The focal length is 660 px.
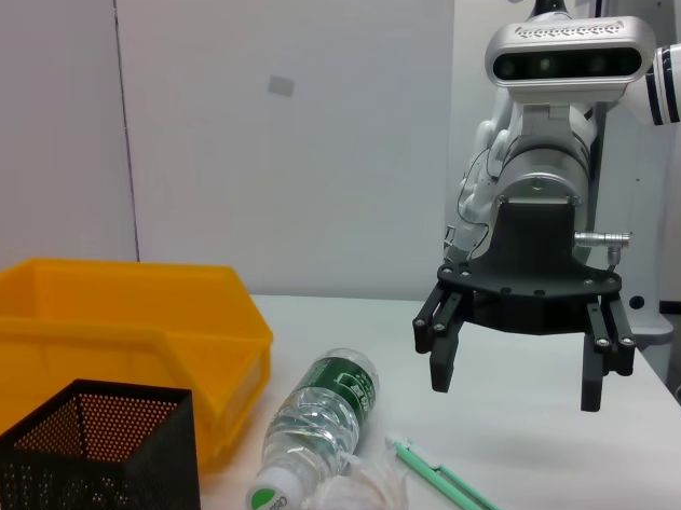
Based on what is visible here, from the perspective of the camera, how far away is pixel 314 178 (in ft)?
2.669

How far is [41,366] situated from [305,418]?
181mm

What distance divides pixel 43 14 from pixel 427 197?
459 millimetres

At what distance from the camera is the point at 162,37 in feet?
2.574

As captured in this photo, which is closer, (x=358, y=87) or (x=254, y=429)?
(x=254, y=429)

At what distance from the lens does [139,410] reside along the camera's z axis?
36.7 cm

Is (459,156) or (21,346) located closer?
(21,346)

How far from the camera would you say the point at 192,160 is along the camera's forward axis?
2.692 feet

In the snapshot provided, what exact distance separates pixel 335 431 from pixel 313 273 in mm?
428

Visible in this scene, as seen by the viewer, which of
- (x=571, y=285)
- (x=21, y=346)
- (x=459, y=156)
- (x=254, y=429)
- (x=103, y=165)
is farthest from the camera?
(x=459, y=156)

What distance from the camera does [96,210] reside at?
75.4 cm

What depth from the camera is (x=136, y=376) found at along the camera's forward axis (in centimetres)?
43.3

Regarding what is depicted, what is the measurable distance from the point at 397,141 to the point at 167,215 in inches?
12.06

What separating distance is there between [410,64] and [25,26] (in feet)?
1.329

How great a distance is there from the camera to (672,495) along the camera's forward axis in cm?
44.5

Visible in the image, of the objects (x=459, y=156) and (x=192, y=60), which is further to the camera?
(x=459, y=156)

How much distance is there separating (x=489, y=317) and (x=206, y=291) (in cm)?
26.8

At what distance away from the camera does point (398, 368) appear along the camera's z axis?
2.070 feet

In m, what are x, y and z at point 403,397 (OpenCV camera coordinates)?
(0.054, 0.124, 0.573)

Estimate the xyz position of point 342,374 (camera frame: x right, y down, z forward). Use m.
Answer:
(0.002, 0.088, 0.483)

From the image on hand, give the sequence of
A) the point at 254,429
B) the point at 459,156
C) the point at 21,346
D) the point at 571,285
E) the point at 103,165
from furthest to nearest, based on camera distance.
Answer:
1. the point at 459,156
2. the point at 103,165
3. the point at 254,429
4. the point at 21,346
5. the point at 571,285

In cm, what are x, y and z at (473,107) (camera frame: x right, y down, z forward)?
(42.4, -47.4, 211.7)

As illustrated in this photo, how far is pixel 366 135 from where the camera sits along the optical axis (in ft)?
2.607
